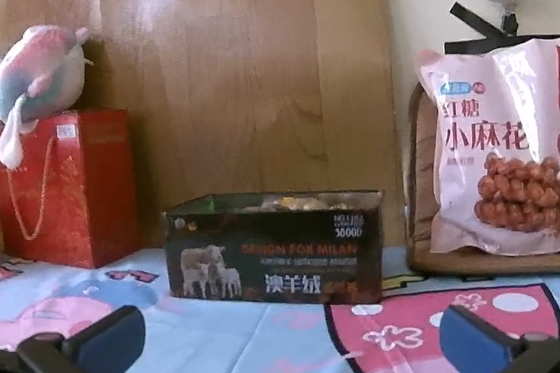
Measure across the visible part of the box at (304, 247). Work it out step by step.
True span ≈ 19.4 cm
Edge pixels: (165, 247), (381, 247)
Apparent span = 381 - 165 = 216 px
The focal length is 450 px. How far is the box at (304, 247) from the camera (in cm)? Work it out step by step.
Distance from the camera = focal length · true span / apparent span = 450 · 19.4 / 216 = 40.4 cm
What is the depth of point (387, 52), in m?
0.508
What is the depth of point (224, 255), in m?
0.394
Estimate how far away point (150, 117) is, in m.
0.598
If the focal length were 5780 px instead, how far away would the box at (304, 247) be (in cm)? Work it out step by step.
Distance from the camera = focal length · true span / apparent span = 5780 · 19.4 / 216 = 519.1 cm
